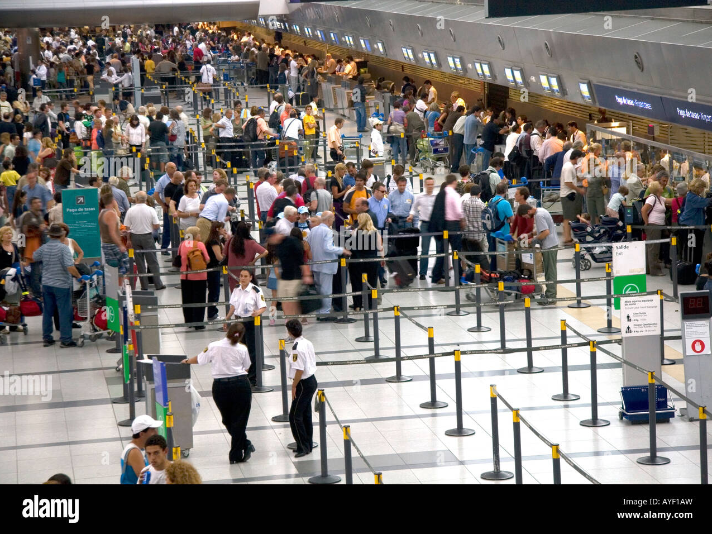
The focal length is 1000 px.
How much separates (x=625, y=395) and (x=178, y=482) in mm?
5290

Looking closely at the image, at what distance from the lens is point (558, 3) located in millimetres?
9505

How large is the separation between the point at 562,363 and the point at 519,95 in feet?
63.7

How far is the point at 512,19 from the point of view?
2339 centimetres

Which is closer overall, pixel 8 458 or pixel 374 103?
pixel 8 458

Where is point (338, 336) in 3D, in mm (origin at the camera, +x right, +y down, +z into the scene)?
(-231, 927, 13391)

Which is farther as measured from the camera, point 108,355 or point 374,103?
point 374,103

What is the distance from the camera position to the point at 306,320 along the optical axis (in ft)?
46.5

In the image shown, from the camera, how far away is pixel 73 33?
63.2 meters

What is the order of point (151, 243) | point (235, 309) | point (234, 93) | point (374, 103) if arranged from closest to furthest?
point (235, 309) < point (151, 243) < point (374, 103) < point (234, 93)

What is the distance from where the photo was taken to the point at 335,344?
509 inches

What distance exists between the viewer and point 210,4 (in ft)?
117

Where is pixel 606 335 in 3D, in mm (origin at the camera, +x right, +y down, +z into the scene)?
(3189, 879, 12792)

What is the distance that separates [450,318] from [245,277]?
3.88m

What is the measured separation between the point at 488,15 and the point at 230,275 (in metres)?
5.42

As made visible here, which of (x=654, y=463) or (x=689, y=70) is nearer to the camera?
(x=654, y=463)

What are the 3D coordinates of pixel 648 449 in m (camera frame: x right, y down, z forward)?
(2.70, 1.69, 9.29)

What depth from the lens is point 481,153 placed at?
24.0 metres

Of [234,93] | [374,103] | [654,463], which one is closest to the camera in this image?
[654,463]

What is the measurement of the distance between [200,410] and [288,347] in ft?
7.08

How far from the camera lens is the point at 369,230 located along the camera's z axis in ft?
46.0

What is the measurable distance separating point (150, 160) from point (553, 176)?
9.32m

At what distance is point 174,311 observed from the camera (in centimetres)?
1499
